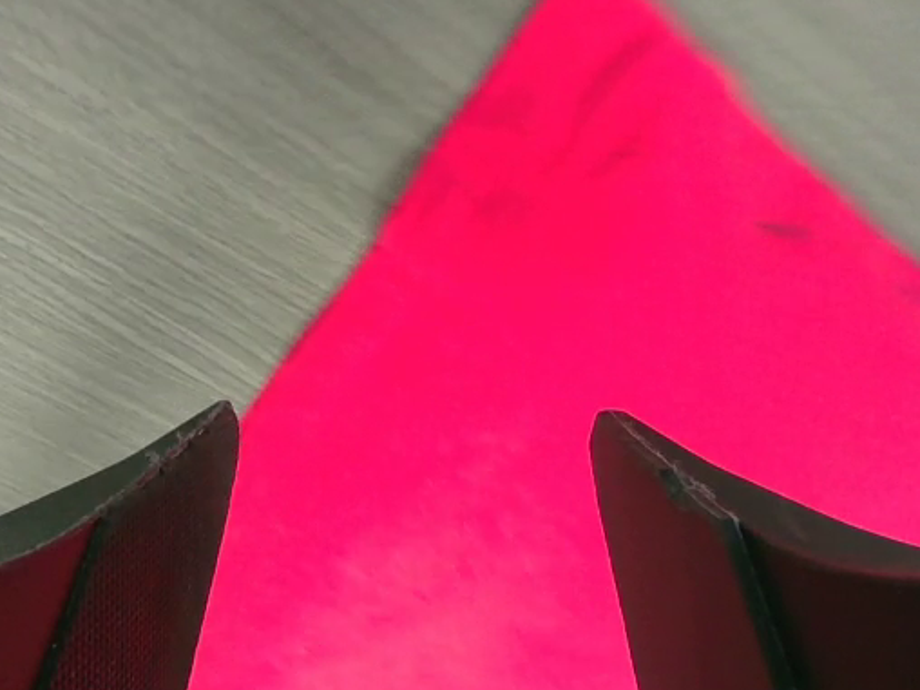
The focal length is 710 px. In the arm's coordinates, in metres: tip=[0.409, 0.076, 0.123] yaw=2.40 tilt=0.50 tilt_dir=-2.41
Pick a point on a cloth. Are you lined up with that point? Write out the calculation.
Cloth: at (605, 239)
Where the gripper would land: (406, 262)
Offset right in the picture ≈ 0.072 m
Offset up in the picture ≈ 0.009 m
Picture right, in the arm's axes = (cos(yaw), sin(yaw)) = (cos(2.40), sin(2.40)) = (-0.737, 0.675)
Picture up, in the arm's axes = (-sin(yaw), cos(yaw)) = (-0.675, -0.737)
Move = offset right · picture right + offset up · picture up = 0.072 · (-0.737, 0.675) + 0.009 · (-0.675, -0.737) = (-0.059, 0.042) m
Goal = tip + move = (0.409, 0.076) + (-0.059, 0.042) = (0.350, 0.118) m
Length of the move = √((-0.059)² + 0.042²) = 0.072 m
Lined up (within 0.02 m)? 0.072 ≥ 0.02, so no
